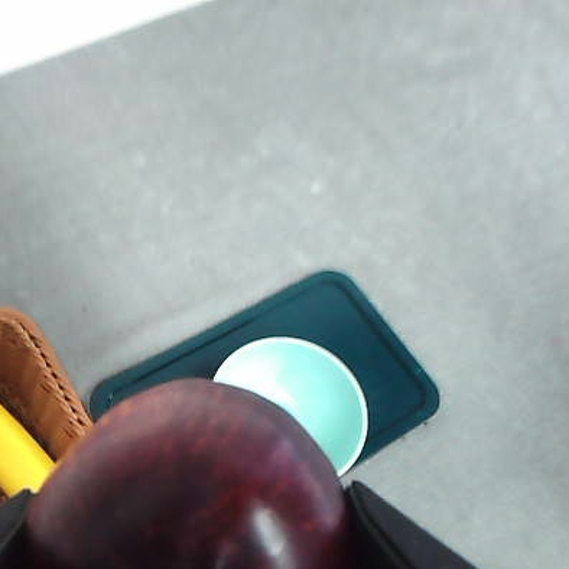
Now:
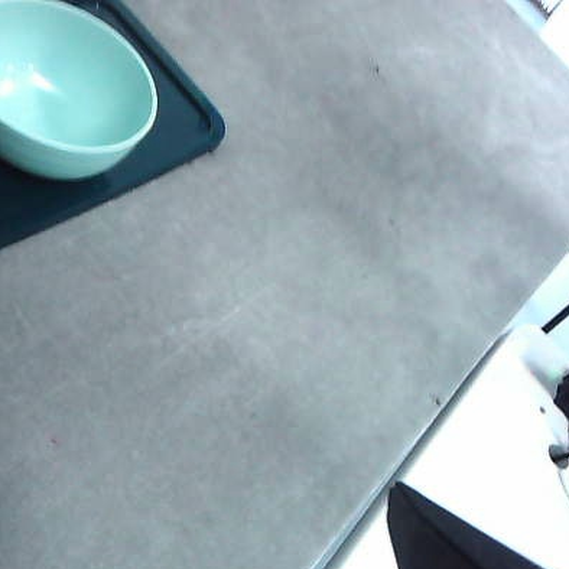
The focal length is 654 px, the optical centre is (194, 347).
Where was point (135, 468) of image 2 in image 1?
out of view
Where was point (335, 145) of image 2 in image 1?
[562, 396]
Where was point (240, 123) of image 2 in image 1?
[458, 386]
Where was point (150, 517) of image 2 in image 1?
out of view
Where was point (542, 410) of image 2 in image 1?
out of view
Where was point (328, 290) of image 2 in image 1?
out of view
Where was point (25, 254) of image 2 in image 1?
hidden
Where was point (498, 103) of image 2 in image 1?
out of view
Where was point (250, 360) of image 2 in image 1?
out of view
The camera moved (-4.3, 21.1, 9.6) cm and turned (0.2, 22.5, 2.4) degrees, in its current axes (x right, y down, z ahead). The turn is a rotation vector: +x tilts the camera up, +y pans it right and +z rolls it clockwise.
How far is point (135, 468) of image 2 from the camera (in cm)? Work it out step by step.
Same point in image 1: out of view, so can't triangulate
Depth ≈ 35.5 cm
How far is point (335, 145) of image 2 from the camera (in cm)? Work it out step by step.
Same point in image 1: (562, 396)
Lens distortion: small
With the camera's turn undone = (562, 396) rotated by (-0.2, -22.5, -2.4) degrees = (274, 384)
Parallax in y = 384 - 145 = 239 px
Pixels from centre = 384 - 347 = 37 px
Depth = (focal length * move down - pixels from centre * move ahead) / parallax = (654 * 21.1 - 37 * 9.6) / 239 = (13799.4 - 355.2) / 239 = 13444.2 / 239 = 56.3 cm
